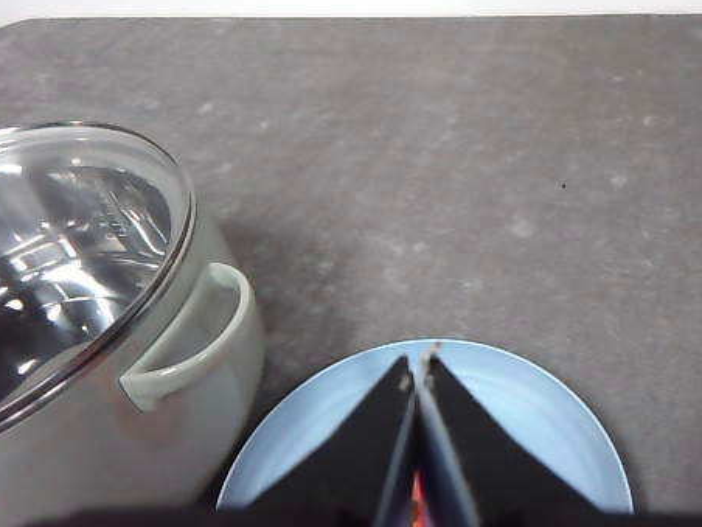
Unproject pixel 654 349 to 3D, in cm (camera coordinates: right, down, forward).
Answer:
(17.8, 5.1, 40.0)

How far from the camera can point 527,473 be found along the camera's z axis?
8.6 cm

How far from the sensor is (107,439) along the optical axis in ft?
1.036

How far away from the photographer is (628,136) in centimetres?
54.8

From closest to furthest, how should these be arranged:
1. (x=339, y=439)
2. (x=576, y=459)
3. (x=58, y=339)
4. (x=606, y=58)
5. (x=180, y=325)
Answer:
(x=339, y=439)
(x=180, y=325)
(x=576, y=459)
(x=58, y=339)
(x=606, y=58)

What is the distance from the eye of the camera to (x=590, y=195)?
508mm

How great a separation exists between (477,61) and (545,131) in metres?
0.148

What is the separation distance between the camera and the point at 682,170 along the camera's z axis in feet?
1.654

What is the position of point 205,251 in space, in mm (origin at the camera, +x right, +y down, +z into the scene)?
(-71, -6, 355)

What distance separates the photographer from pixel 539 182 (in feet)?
1.741

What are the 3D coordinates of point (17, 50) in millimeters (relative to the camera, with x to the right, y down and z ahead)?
(-422, -272, 932)

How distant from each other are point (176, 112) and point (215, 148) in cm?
9.5

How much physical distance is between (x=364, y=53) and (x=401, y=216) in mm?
283

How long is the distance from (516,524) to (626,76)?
2.056 ft

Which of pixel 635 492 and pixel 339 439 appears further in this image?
pixel 635 492

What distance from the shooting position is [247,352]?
38.5 centimetres

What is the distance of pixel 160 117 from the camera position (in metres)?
0.724

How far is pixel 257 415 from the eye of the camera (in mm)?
428

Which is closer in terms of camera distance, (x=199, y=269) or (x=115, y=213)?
(x=199, y=269)

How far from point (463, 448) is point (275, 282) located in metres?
0.426

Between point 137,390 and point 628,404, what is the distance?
0.254 metres

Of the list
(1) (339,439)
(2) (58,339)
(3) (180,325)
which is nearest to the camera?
(1) (339,439)

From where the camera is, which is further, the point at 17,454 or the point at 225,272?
the point at 225,272
